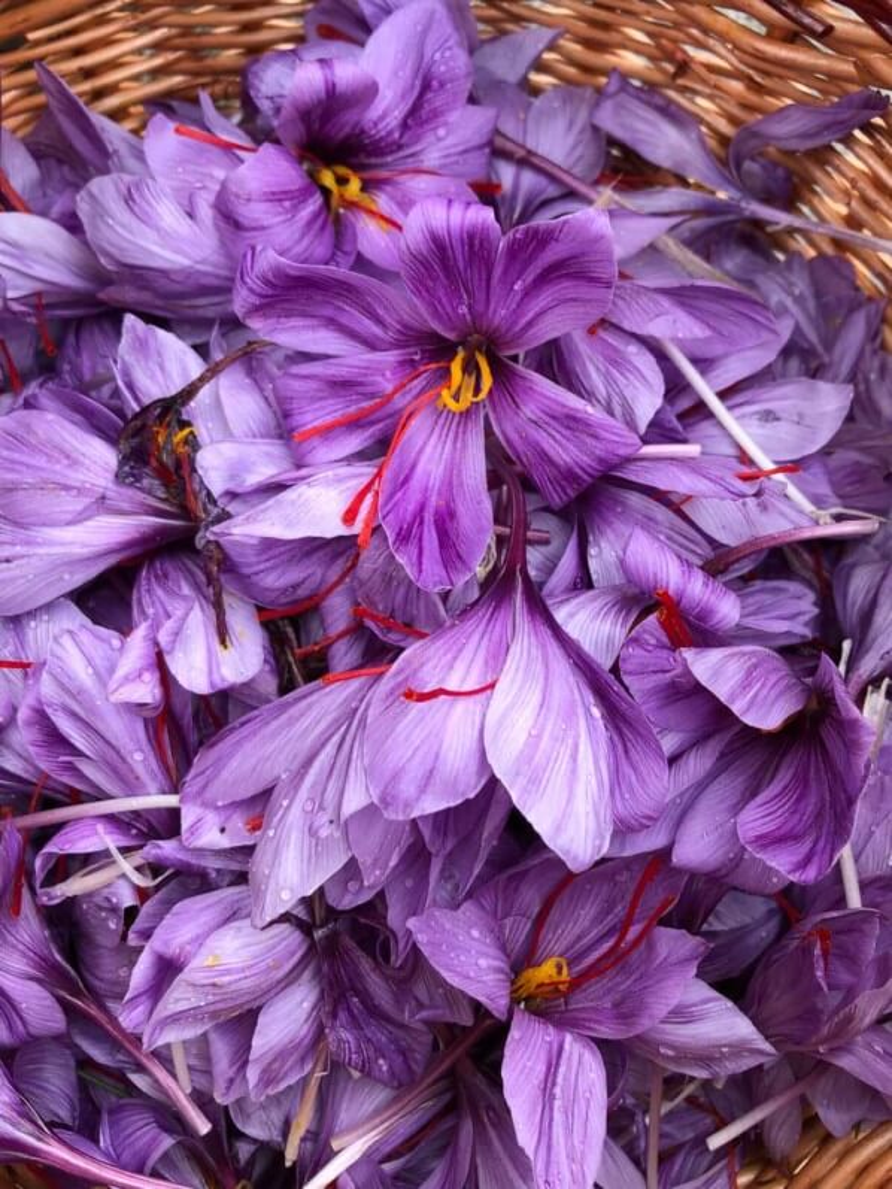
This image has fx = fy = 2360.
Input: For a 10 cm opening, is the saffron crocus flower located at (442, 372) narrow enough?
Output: yep
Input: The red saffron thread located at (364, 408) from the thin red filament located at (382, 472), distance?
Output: approximately 1.4 cm
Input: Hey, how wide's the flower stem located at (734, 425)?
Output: approximately 0.2 cm
